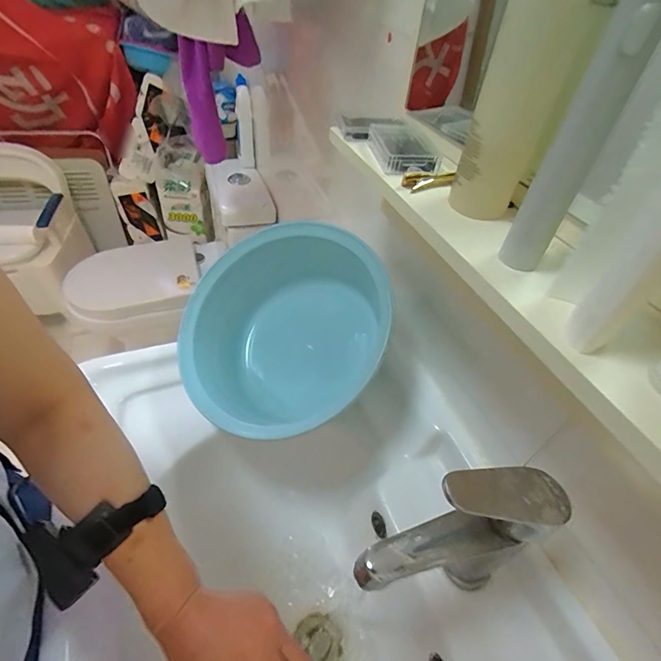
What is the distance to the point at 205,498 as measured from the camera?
535 mm

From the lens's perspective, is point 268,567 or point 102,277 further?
point 102,277

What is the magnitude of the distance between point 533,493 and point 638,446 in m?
0.117

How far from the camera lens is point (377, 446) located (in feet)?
1.668

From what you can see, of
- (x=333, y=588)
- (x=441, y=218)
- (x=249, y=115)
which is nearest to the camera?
(x=441, y=218)

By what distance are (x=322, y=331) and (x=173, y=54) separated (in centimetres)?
178.2

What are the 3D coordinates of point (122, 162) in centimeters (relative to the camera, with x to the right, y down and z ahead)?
(-95.9, -77.7, 178.2)

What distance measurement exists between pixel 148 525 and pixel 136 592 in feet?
0.160

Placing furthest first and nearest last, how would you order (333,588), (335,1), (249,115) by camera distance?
(249,115), (335,1), (333,588)

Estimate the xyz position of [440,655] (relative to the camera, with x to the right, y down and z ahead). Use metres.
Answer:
(0.108, 0.319, 0.379)

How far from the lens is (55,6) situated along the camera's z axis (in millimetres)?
1621

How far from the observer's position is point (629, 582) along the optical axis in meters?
0.327

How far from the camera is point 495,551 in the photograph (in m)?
0.302

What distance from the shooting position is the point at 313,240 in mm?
520

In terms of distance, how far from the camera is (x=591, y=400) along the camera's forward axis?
197 millimetres

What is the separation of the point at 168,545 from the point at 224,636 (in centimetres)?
8.3

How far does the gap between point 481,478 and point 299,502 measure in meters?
0.312

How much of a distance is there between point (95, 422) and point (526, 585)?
44.0 cm

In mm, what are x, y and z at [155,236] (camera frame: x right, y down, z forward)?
(-875, -467, 1926)

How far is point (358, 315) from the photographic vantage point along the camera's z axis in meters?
0.531

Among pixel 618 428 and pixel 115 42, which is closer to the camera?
pixel 618 428

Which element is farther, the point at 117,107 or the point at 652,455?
the point at 117,107

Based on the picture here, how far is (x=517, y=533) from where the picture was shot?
0.967 ft
